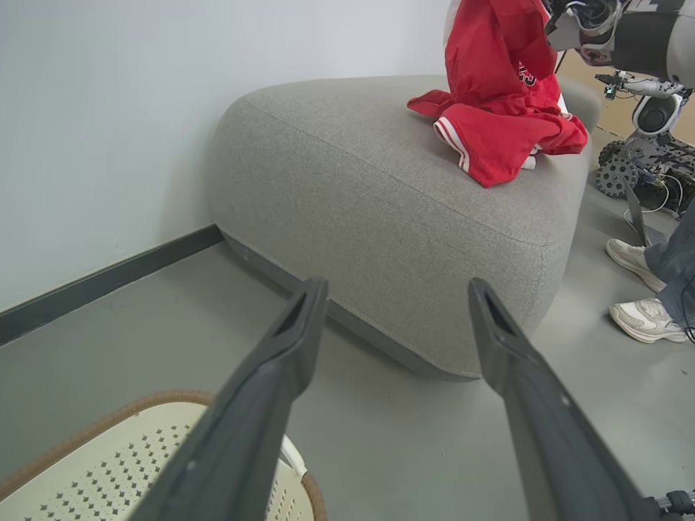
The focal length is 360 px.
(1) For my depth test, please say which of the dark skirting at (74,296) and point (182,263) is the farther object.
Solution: Point (182,263).
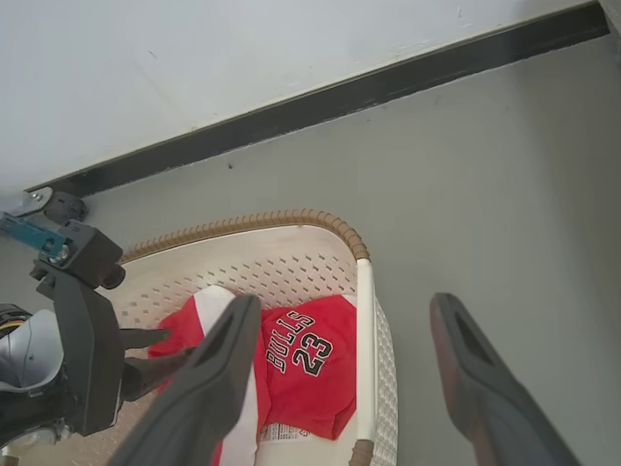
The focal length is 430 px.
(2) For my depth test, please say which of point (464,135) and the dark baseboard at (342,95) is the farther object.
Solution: The dark baseboard at (342,95).
